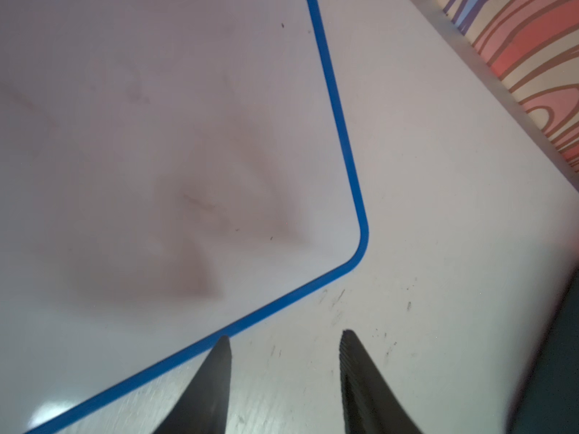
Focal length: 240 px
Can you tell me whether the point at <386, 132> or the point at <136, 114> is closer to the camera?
Of the point at <386, 132> and the point at <136, 114>, the one in front from the camera's view is the point at <136, 114>.
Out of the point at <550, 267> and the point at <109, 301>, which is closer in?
Measured from the camera, the closer of the point at <550, 267> and the point at <109, 301> is the point at <109, 301>.
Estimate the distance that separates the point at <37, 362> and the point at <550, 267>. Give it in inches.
The 3D distance between the point at <37, 362> and the point at <550, 267> comes to 14.6 inches.
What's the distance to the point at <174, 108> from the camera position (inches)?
The camera's distance to the point at <174, 108> comes out to 3.9 inches.
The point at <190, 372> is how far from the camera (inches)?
Seen from the camera, the point at <190, 372> lies at a depth of 4.3 inches.
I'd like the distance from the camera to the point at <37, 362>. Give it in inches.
The depth at the point at <37, 362> is 3.4 inches.
